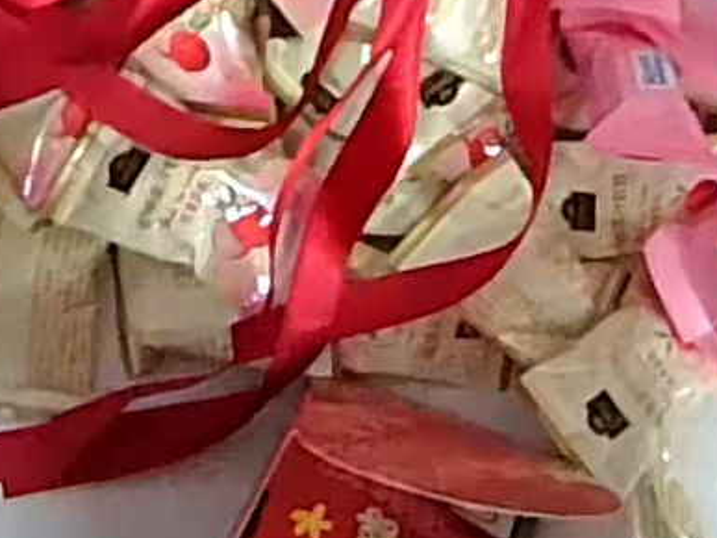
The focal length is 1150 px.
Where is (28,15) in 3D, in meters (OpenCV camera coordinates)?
(-0.070, -0.054, 0.255)

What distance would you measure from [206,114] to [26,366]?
0.09m

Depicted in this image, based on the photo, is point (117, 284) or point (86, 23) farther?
point (117, 284)

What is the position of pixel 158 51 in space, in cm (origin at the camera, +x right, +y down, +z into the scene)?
(-5.2, -5.8, 31.0)

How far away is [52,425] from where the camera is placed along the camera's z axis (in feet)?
1.11

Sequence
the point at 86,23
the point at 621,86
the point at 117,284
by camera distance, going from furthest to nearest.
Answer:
the point at 117,284, the point at 621,86, the point at 86,23

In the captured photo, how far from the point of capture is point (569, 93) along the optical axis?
1.030ft

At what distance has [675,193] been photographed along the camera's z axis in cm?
31.7

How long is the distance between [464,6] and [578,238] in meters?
0.08

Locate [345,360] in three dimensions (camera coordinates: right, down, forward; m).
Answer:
(-0.003, 0.026, 0.333)

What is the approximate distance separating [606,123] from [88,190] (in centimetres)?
13.8

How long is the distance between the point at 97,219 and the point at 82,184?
1.0 centimetres

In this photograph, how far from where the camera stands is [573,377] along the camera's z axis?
314 millimetres

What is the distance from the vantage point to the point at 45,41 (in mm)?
260

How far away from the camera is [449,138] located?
30.6 centimetres

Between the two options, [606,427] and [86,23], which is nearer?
[86,23]

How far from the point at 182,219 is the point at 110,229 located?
0.071 feet

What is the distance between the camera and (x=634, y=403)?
314 mm

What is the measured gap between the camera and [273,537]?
291mm

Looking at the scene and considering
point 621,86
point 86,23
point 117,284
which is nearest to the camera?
point 86,23

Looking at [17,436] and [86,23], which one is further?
[17,436]

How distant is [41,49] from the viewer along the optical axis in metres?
0.26
